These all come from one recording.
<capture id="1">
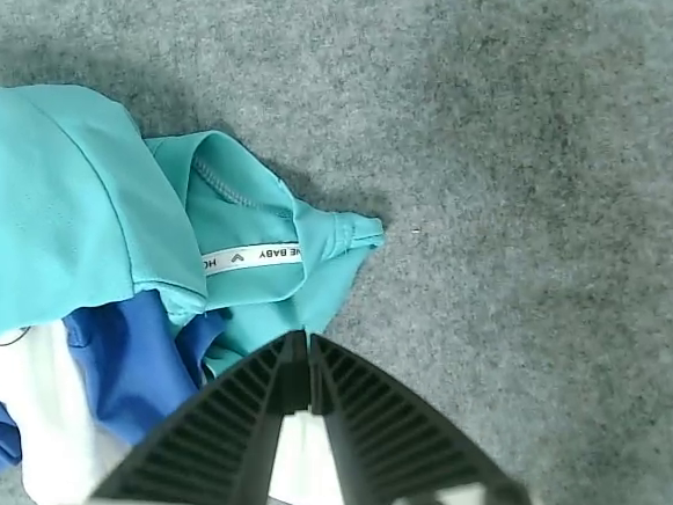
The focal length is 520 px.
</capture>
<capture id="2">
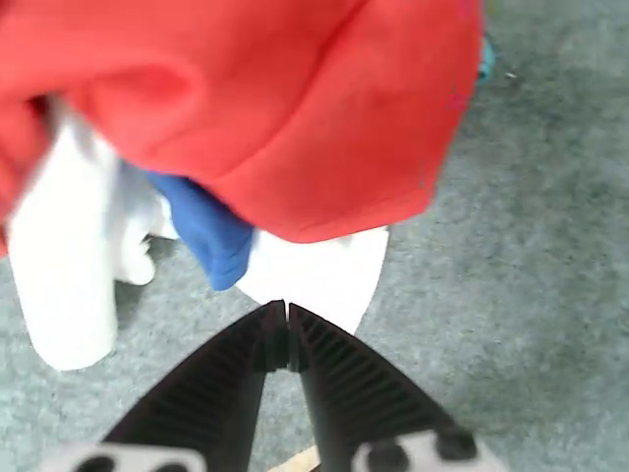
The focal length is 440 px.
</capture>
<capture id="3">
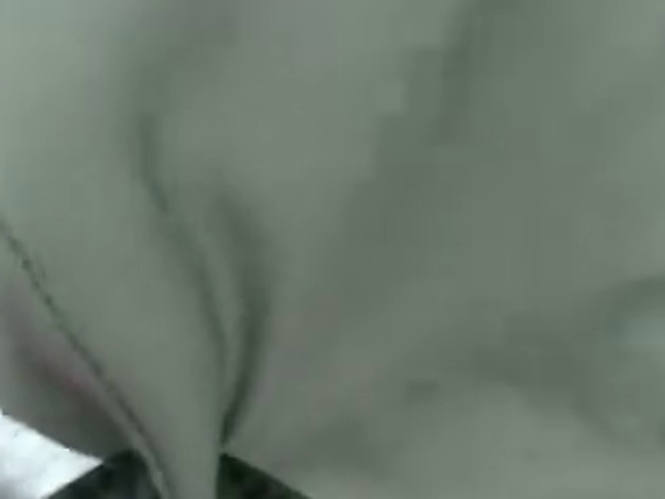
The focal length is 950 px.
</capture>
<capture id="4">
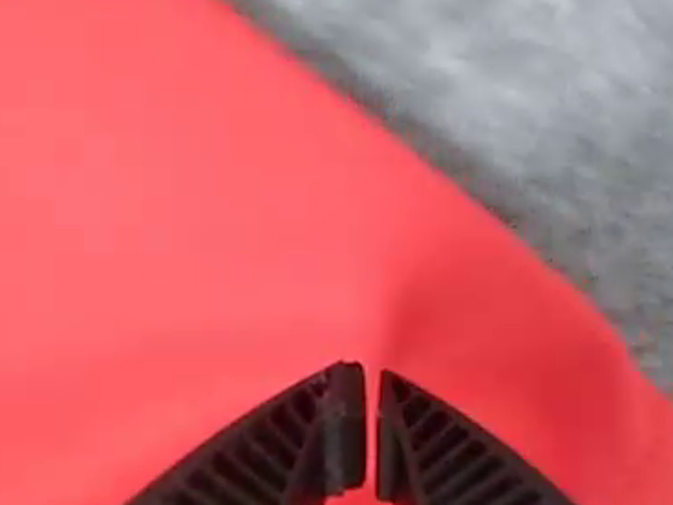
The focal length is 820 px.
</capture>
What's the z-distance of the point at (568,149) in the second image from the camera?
20.0 centimetres
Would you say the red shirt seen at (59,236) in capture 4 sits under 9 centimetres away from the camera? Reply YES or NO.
NO
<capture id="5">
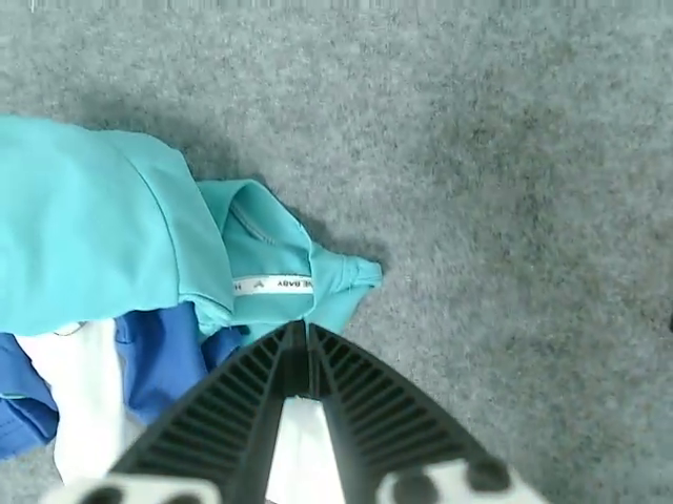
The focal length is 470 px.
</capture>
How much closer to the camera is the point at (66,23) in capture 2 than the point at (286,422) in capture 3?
9.4 centimetres
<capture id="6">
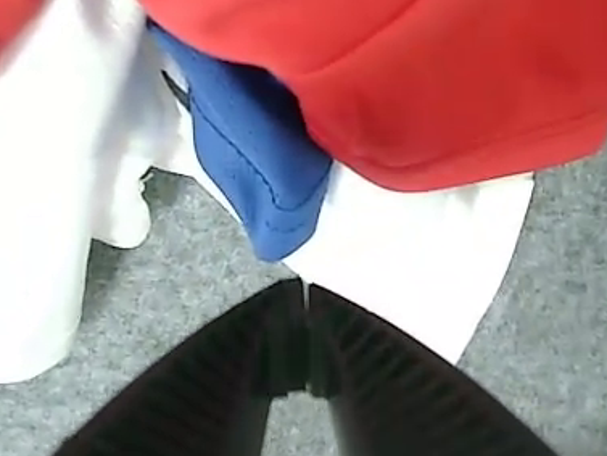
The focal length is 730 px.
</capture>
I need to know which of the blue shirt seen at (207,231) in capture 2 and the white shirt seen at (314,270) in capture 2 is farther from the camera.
the white shirt
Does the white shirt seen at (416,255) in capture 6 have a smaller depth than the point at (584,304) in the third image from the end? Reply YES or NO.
NO
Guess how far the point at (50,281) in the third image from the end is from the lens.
14.0 centimetres
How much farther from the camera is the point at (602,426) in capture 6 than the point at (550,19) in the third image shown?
6.4 centimetres
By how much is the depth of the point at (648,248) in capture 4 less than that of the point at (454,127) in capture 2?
2.9 centimetres
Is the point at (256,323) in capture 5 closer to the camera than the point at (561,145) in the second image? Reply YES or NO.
NO
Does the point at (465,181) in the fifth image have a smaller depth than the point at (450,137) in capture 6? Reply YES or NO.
NO
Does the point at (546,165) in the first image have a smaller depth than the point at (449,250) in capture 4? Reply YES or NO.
NO
